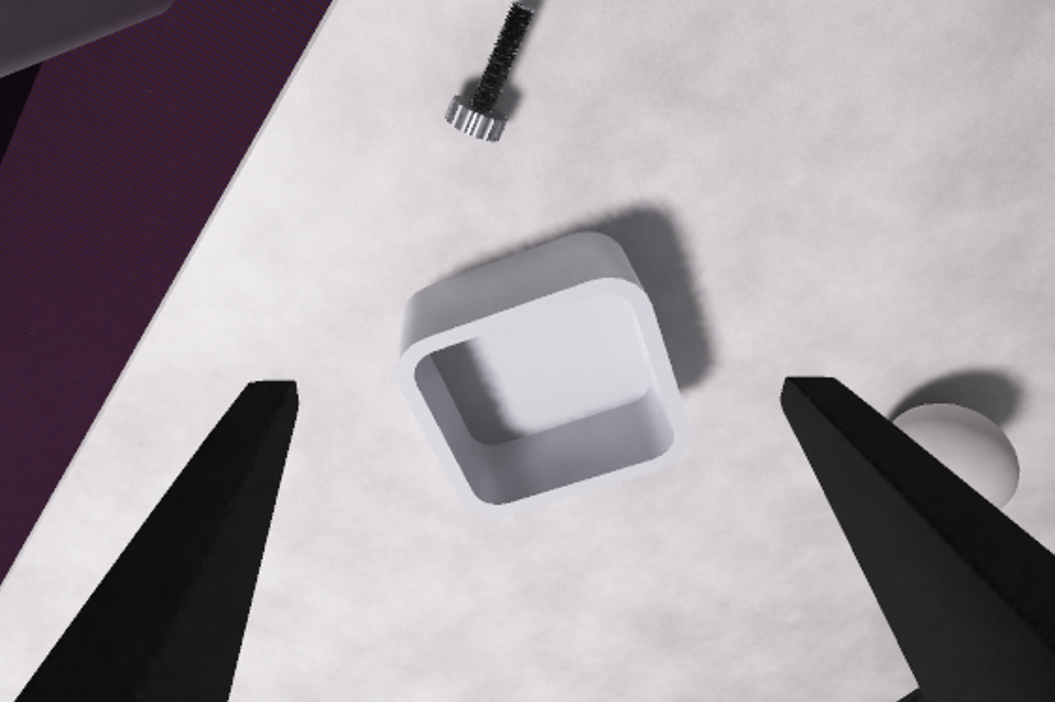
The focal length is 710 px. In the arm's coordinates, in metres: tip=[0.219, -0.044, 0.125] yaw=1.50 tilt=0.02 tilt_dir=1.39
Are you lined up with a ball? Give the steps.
Ball: pixel (965, 447)
Spot straight below the gripper: (472, 61)
Error right in the image ≈ 0.228 m
Error up in the image ≈ -0.171 m
Image right, in the arm's axes = (cos(yaw), sin(yaw)) = (cos(1.50), sin(1.50)) = (0.071, 0.997)
Image up, in the arm's axes = (-sin(yaw), cos(yaw)) = (-0.997, 0.071)
Move = error right * image right + error up * image up = 0.228 * (0.071, 0.997) + (-0.171) * (-0.997, 0.071) = (0.187, 0.215) m
New position = tip + move = (0.219, -0.044) + (0.187, 0.215) = (0.406, 0.171) m
Length of the move = sqrt(0.187^2 + 0.215^2) = 0.285 m
Lined up (within 0.02 m)? 0.285 >= 0.02, so no
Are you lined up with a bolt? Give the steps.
Bolt: pixel (479, 107)
Spot straight below the gripper: (472, 61)
Error right in the image ≈ 0.002 m
Error up in the image ≈ -0.014 m
Image right, in the arm's axes = (cos(yaw), sin(yaw)) = (cos(1.50), sin(1.50)) = (0.071, 0.997)
Image up, in the arm's axes = (-sin(yaw), cos(yaw)) = (-0.997, 0.071)
Move = error right * image right + error up * image up = 0.002 * (0.071, 0.997) + (-0.014) * (-0.997, 0.071) = (0.014, 0.001) m
New position = tip + move = (0.219, -0.044) + (0.014, 0.001) = (0.233, -0.043) m
Length of the move = sqrt(0.014^2 + 0.001^2) = 0.014 m
Lined up (within 0.02 m)? 0.014 < 0.02, so yes
